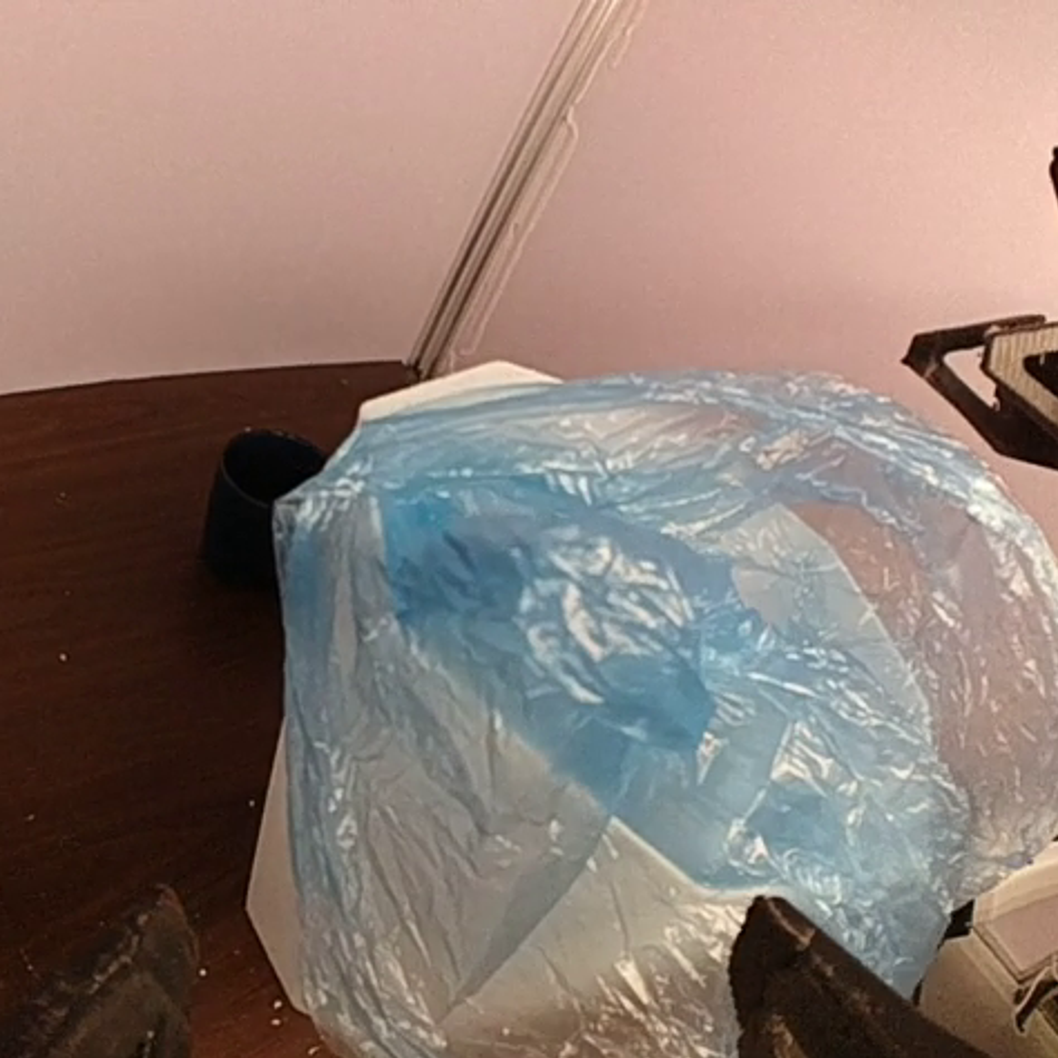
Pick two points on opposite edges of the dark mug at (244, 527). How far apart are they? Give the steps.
Actual span ≈ 11.7 cm
Opposite edges: (223, 581), (283, 434)
Span in pixels = √((283 − 223)² + (581 − 434)²) = 159 px
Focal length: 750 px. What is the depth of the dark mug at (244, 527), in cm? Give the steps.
Depth = focal length × actual span / span in pixels = 750 × 11.7 / 159 = 55.2 cm
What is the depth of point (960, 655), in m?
0.181
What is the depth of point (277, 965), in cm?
34.7
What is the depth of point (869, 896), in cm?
15.4
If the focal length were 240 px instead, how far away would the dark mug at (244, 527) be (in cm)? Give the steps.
Depth = focal length × actual span / span in pixels = 240 × 11.7 / 159 = 17.7 cm
